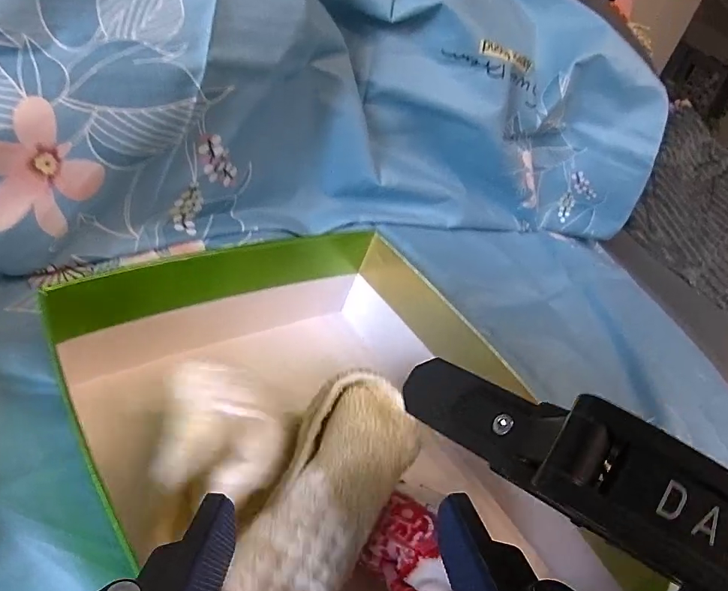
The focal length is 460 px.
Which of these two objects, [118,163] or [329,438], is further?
[118,163]

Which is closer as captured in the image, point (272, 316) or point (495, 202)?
point (272, 316)

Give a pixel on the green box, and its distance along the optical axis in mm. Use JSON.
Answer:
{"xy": [193, 287], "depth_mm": 229}

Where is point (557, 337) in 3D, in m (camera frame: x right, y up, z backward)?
(0.189, -0.035, -0.424)

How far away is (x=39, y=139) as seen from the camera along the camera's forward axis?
213 mm

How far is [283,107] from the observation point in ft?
1.147

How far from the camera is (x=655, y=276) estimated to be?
859 millimetres

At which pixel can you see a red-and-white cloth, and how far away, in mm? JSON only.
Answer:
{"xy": [407, 546], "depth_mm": 171}

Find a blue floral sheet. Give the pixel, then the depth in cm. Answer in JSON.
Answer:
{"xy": [118, 96], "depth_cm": 23.4}

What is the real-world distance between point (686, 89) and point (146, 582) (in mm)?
2267

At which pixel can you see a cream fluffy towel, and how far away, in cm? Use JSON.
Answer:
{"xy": [302, 508], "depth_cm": 15.8}

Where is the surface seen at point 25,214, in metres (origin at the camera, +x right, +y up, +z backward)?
(-0.208, 0.062, -0.232)

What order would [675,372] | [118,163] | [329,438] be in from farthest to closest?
[675,372] > [118,163] > [329,438]

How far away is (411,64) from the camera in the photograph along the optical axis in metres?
0.412

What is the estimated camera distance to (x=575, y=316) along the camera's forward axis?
0.477 metres

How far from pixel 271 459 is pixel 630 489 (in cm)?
14.4

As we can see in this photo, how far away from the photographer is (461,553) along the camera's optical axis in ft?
0.285

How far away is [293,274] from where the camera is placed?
27.4cm

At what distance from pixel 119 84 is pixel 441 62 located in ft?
0.987

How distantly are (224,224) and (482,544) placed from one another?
34.3 cm

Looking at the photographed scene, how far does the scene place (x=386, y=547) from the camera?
0.580ft
